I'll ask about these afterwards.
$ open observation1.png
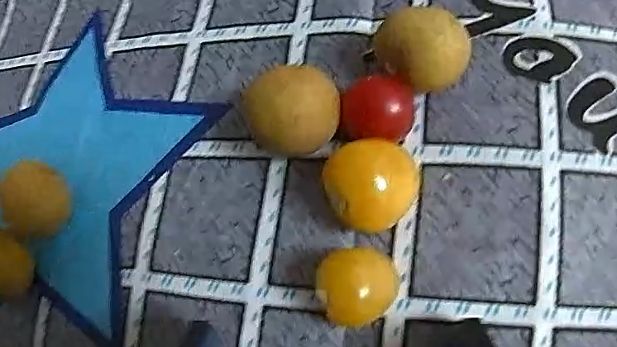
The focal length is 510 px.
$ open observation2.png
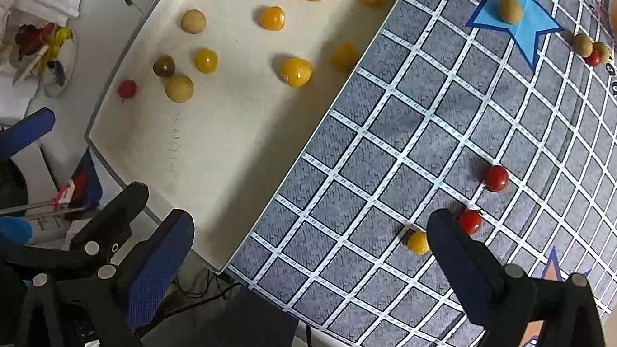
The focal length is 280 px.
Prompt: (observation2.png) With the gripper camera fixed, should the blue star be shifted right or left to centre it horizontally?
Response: Left

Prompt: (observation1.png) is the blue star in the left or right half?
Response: Left

